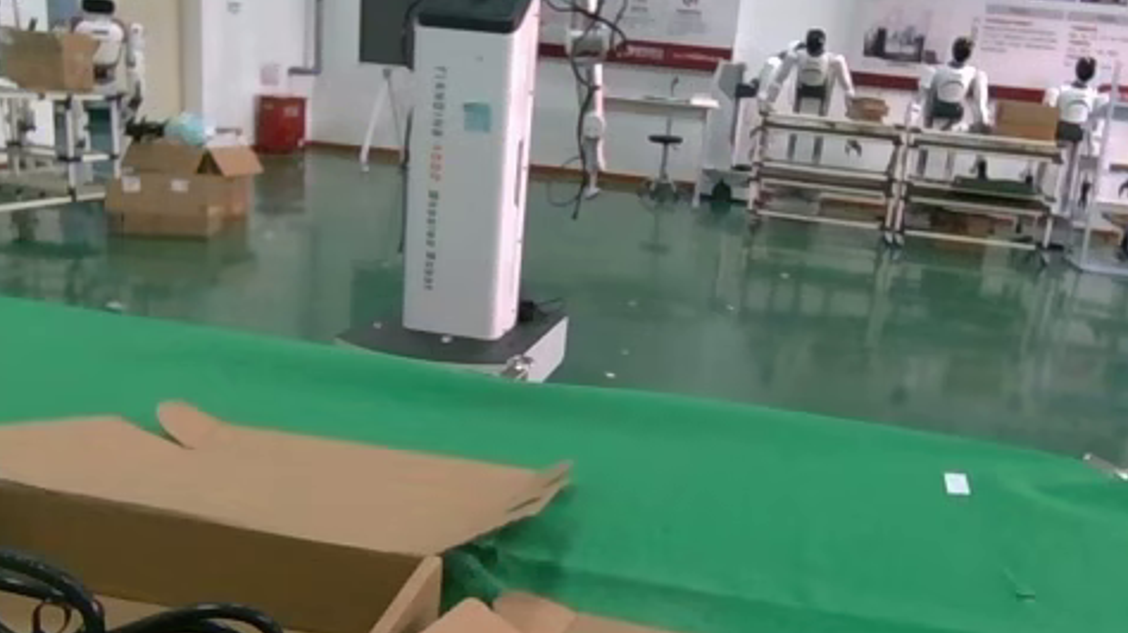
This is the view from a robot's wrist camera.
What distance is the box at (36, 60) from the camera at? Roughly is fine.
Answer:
The depth is 4.79 m.
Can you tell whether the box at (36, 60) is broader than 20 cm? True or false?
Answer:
True.
